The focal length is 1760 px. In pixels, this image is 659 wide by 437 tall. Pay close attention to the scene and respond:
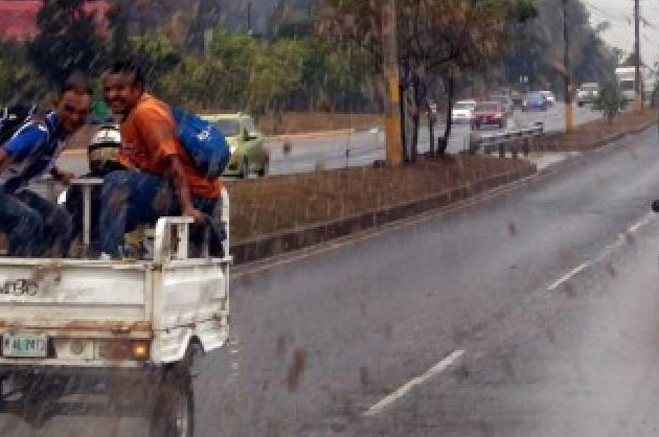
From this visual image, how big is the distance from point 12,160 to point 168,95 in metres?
54.5

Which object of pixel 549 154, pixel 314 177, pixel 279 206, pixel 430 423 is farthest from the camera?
pixel 549 154

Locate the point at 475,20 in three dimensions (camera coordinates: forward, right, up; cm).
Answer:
(3771, 314, 426)

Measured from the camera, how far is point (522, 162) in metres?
43.9

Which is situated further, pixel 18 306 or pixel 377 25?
pixel 377 25

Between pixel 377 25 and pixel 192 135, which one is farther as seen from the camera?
pixel 377 25

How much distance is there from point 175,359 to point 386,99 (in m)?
26.9

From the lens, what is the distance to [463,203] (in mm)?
32758

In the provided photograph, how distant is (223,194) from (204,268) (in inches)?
29.6

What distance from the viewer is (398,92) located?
115 ft

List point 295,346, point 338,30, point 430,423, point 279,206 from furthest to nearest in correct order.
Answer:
1. point 338,30
2. point 279,206
3. point 295,346
4. point 430,423

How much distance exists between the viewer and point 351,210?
89.5 ft

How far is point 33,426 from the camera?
9.00 metres

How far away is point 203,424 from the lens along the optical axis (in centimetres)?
1008

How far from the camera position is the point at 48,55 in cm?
5307

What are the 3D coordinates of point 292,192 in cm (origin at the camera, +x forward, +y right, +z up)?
(2854, -60, 42)

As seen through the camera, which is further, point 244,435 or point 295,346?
point 295,346

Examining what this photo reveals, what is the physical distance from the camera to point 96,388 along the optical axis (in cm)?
883

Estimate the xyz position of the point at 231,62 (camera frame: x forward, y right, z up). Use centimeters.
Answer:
(7053, -392, 628)

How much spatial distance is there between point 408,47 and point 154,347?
30.7 meters

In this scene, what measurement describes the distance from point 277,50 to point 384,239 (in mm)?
53374

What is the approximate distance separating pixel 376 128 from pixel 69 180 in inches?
2665

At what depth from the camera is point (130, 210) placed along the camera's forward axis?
30.5 feet
